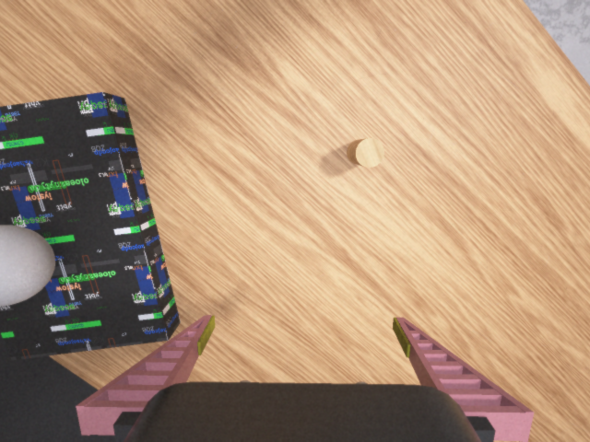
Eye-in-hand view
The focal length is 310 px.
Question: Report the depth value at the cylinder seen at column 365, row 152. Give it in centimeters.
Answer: 26 centimetres.

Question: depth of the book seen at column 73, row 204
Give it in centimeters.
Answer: 29 centimetres.

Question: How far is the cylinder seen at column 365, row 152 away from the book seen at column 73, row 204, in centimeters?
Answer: 26 centimetres.

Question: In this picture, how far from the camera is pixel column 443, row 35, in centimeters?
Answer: 28 centimetres.

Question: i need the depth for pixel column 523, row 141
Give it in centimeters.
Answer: 30 centimetres.

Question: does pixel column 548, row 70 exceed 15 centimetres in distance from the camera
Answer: Yes.

